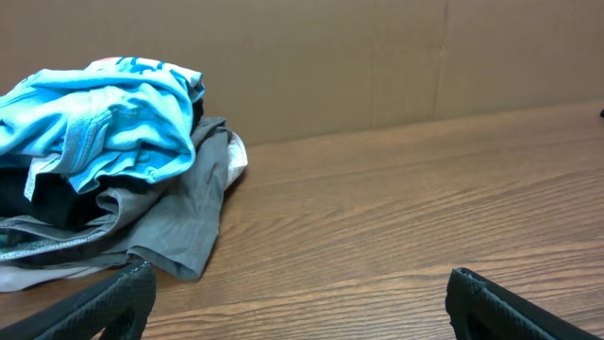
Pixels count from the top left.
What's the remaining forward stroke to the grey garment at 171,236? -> Still 174 mm.
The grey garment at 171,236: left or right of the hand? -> I'd say left.
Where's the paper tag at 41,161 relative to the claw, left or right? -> left
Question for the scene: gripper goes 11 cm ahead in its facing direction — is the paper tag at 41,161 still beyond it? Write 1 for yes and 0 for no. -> 1
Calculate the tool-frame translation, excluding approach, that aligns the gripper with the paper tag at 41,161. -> To center the paper tag at 41,161 on the tool axis, the gripper moves 231 mm to the left and 39 mm down.
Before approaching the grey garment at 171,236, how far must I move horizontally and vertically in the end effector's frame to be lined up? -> It's 132 mm to the left and 122 mm down in the gripper's frame.
